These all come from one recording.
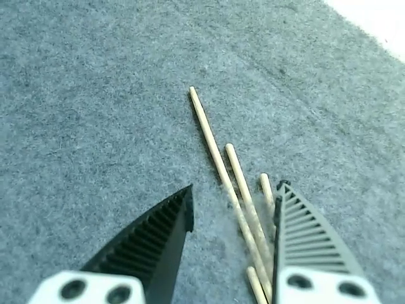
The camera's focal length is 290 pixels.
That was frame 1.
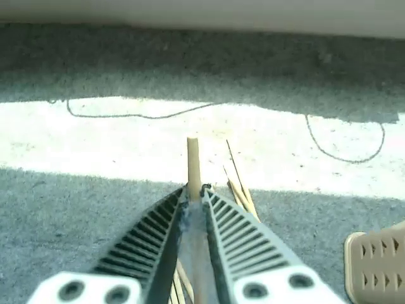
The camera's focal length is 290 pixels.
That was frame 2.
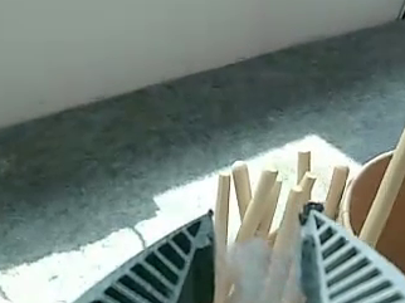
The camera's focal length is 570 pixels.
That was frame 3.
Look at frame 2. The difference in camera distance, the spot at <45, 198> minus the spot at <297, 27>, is -4.5 inches.
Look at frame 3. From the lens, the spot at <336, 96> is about 21.9 inches away.
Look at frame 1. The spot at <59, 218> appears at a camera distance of 7.4 inches.
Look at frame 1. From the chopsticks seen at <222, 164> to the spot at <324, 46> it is 5.3 inches.
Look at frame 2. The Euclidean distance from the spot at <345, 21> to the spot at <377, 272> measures 13.4 inches.
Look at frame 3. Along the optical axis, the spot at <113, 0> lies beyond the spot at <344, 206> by 10.1 inches.
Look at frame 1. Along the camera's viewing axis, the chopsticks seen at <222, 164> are 7.8 inches out.
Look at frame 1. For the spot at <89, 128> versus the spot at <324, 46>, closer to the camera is the spot at <89, 128>.
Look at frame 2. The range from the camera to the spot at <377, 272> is 9.6 inches.
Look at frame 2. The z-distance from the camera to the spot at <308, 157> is 13.4 inches.
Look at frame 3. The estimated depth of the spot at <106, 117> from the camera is 20.1 inches.
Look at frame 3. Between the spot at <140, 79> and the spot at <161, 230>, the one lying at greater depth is the spot at <140, 79>.
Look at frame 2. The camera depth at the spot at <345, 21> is 16.1 inches.
